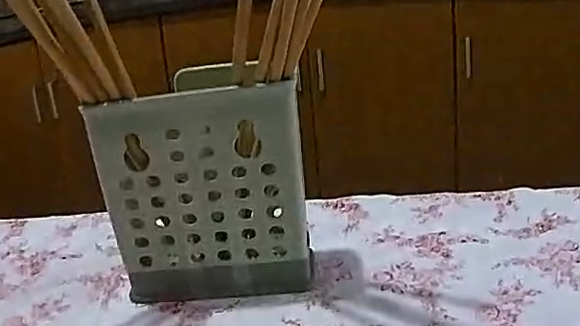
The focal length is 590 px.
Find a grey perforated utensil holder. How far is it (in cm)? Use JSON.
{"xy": [197, 167], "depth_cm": 35.4}
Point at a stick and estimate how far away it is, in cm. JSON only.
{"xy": [128, 88], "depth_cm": 33.2}
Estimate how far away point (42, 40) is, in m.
0.299
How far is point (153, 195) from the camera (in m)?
0.362
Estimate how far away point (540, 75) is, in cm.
146.6
